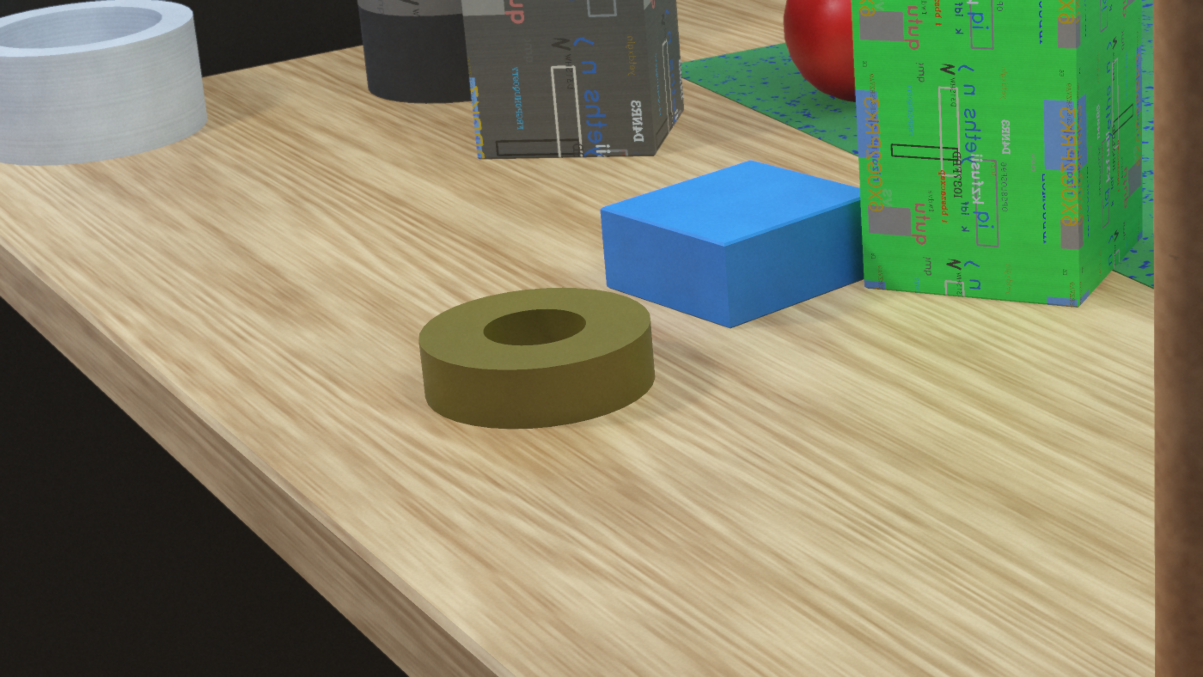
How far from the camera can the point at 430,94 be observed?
1.099m

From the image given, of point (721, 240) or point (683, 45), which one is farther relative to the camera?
point (683, 45)

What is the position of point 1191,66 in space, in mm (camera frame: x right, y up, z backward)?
(102, 47, -425)

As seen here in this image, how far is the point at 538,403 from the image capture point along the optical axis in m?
0.732

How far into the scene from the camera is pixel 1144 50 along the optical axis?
1.086 metres

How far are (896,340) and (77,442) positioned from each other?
26.41 inches

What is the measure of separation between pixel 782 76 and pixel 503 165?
0.160 metres

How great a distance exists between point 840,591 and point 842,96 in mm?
445

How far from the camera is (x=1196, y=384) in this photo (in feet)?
1.459

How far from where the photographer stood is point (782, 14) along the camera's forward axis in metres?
1.208

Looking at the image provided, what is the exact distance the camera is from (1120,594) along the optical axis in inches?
23.80

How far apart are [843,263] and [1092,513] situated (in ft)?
0.646

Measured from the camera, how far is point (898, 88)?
31.23 inches

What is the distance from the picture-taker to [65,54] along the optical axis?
1038 mm

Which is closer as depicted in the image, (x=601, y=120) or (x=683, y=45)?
(x=601, y=120)

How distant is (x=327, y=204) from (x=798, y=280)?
234mm

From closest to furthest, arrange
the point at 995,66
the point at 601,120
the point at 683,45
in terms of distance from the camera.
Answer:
the point at 995,66 → the point at 601,120 → the point at 683,45

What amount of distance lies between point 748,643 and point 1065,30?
0.850 feet

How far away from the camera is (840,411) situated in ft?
2.387

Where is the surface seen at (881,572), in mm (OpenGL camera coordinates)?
(71, -59, -626)

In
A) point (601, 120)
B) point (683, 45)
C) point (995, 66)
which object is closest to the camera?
point (995, 66)

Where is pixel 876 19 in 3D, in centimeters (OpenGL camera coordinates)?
(8.8, 10.2, -78.8)

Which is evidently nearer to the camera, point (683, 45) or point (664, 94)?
point (664, 94)
